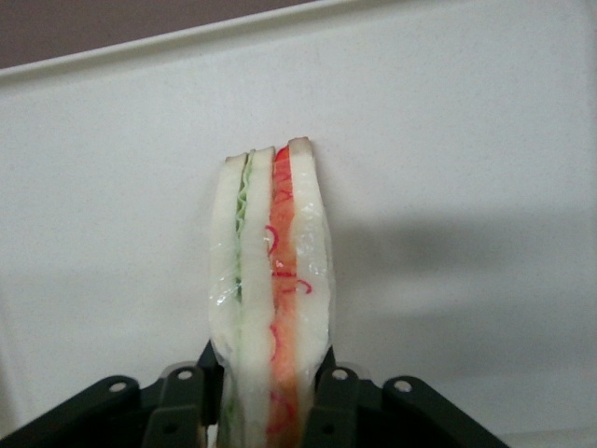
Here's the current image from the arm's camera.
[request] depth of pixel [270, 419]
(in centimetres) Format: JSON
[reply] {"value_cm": 11.5}
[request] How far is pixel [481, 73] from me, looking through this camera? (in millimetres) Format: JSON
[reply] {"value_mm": 183}
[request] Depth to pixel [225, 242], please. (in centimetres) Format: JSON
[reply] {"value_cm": 14.9}
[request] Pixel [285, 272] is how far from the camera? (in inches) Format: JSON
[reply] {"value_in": 5.4}
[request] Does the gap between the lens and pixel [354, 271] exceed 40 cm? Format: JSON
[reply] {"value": false}
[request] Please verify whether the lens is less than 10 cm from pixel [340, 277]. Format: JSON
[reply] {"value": false}
